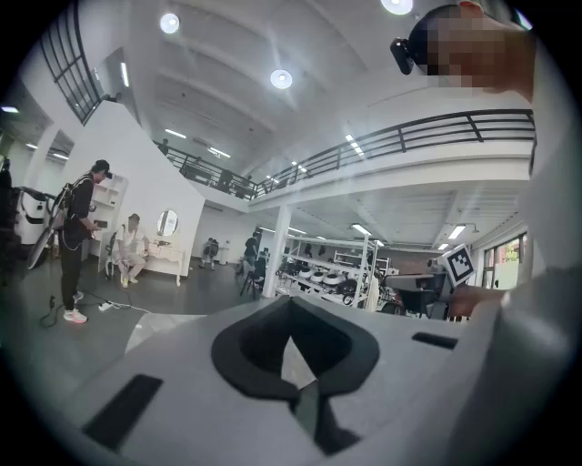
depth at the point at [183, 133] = 5.0m
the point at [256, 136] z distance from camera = 5.6m
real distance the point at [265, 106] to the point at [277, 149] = 1.9m
